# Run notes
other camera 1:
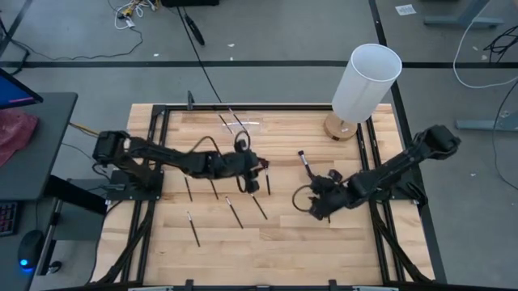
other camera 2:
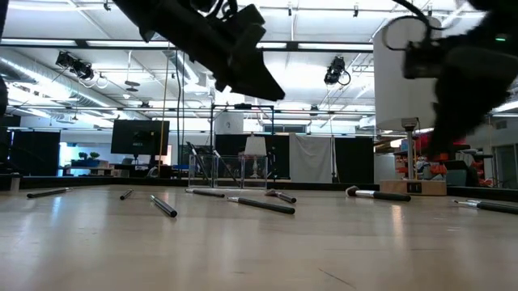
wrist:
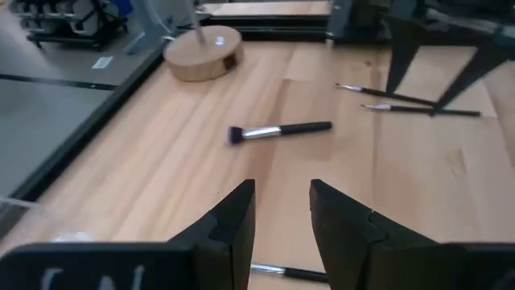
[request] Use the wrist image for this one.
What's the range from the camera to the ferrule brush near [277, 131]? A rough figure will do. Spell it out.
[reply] Thirty-three centimetres
